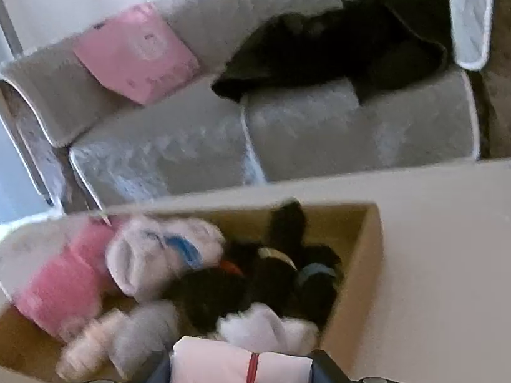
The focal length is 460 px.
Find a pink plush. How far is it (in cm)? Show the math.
Position in the image: (62, 297)
Opposite edges: (56, 255), (101, 300)
Span in the image = √((101 − 56)² + (300 − 255)²) = 64 px
Physical span ≈ 5.9 cm
Distance = focal length × physical span ÷ span in the image = 460 × 5.9 ÷ 64 = 42.4 cm
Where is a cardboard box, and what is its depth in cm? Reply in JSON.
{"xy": [10, 342], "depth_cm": 41.2}
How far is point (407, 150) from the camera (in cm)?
106.6
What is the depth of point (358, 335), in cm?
31.5
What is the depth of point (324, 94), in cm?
109.3
